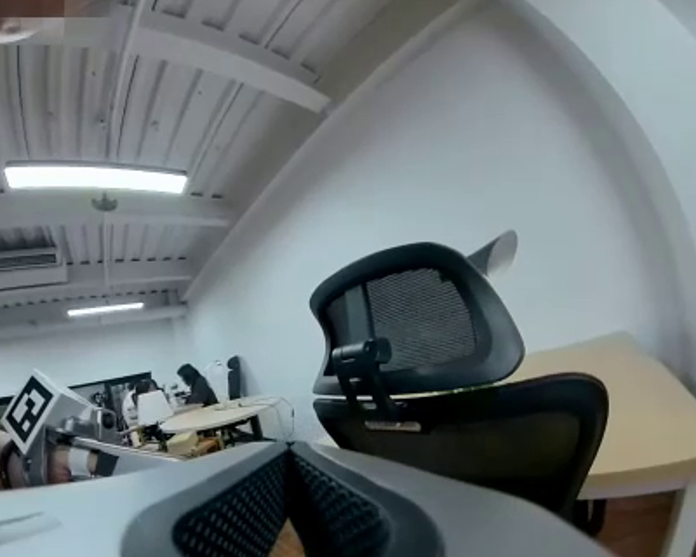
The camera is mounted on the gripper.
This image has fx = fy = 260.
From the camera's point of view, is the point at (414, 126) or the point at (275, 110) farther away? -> The point at (275, 110)
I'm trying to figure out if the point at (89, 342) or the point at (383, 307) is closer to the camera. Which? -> The point at (383, 307)
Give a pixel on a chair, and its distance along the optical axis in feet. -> (448, 385), 0.9 ft
